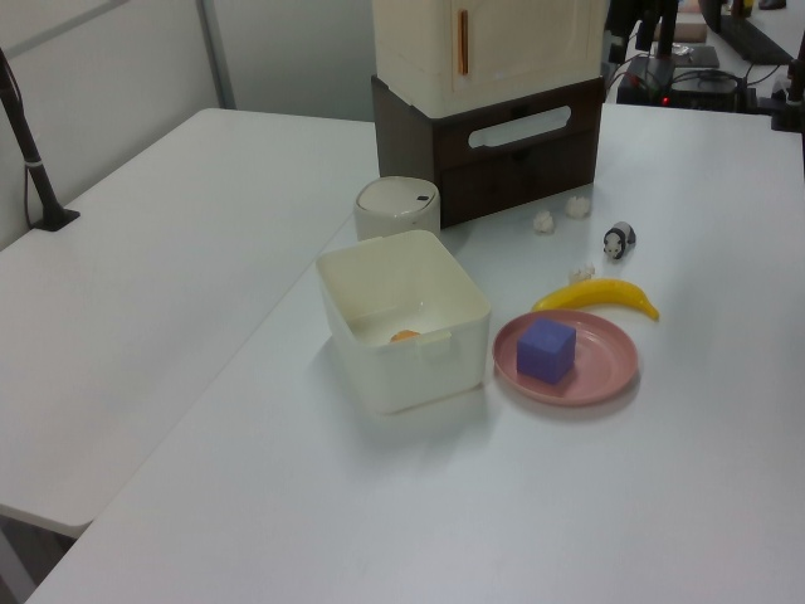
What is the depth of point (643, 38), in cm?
109.9
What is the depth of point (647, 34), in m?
1.093
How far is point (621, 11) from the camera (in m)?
0.987
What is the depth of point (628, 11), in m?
0.987
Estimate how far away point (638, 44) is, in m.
1.107
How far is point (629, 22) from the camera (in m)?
1.010
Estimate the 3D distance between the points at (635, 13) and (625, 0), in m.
0.036
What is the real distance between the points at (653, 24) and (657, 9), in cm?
3.3
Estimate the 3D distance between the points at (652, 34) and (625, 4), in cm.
12.8
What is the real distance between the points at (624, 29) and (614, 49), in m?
0.037
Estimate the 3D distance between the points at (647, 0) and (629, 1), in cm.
4.6
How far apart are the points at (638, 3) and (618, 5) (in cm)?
4.1
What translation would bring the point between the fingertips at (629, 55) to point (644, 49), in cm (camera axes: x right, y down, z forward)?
3.0, -1.8, 2.7
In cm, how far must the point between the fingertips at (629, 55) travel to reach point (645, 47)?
4.4
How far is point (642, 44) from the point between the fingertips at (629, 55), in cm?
4.4
